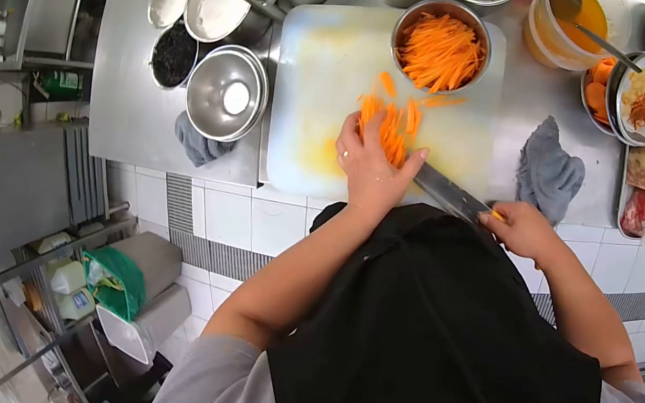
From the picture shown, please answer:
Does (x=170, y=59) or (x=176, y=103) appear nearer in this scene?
(x=170, y=59)

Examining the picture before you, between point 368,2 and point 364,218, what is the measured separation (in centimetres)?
38.5

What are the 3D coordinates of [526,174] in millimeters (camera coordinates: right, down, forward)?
(344, -40, 470)

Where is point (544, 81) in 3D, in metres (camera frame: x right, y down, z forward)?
(0.385, -0.207, 0.442)

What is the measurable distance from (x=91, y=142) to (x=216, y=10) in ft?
2.01

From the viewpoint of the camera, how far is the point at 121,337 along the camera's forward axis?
5.120ft

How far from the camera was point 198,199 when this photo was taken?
1.73 metres

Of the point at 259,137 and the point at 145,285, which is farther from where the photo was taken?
the point at 145,285

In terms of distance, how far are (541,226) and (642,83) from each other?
0.999 ft

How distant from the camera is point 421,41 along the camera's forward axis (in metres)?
0.40

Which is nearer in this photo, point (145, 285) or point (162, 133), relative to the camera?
point (162, 133)

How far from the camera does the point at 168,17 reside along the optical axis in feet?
1.91

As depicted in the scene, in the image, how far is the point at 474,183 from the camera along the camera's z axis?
19.82 inches

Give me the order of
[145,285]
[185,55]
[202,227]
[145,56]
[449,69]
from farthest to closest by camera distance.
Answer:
[202,227] > [145,285] > [145,56] > [185,55] > [449,69]

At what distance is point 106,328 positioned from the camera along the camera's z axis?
1.51 metres

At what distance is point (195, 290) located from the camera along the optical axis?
1.89m

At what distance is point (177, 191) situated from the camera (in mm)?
1742

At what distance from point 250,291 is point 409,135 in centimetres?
34.1

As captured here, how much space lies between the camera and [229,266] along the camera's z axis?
179.3 cm

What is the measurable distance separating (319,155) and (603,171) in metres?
0.55

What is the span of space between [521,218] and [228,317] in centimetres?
44.4

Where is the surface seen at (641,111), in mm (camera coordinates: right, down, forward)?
(514, -136, 316)

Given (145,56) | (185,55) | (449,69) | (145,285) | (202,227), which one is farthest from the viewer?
(202,227)
